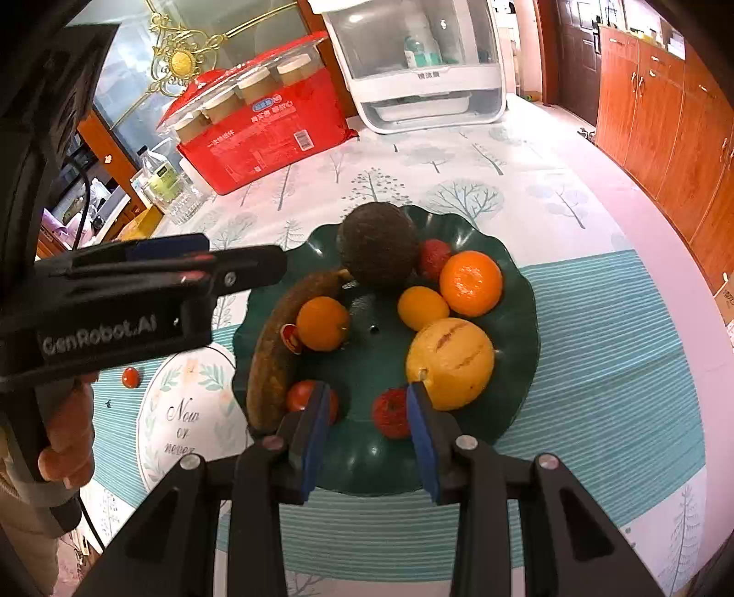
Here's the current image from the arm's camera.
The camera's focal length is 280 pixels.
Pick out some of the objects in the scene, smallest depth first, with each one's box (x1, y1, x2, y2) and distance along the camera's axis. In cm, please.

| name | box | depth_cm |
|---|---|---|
| orange fruit | [406, 318, 495, 411] | 14.0 |
| red tomato | [372, 388, 410, 439] | 16.0 |
| dark green bowl | [232, 206, 540, 496] | 16.4 |
| orange fruit | [439, 251, 503, 317] | 17.7 |
| red tomato | [287, 380, 339, 425] | 18.0 |
| dark brown avocado | [337, 202, 420, 290] | 18.6 |
| orange fruit | [397, 286, 450, 332] | 18.6 |
| brown banana | [246, 270, 351, 434] | 18.7 |
| orange fruit | [296, 296, 350, 352] | 19.4 |
| red tomato | [418, 239, 452, 282] | 20.4 |
| white oval placemat | [136, 344, 252, 492] | 24.0 |
| red tomato | [122, 367, 141, 389] | 26.7 |
| red plastic package | [157, 32, 356, 195] | 34.5 |
| clear glass cup | [165, 174, 210, 225] | 46.9 |

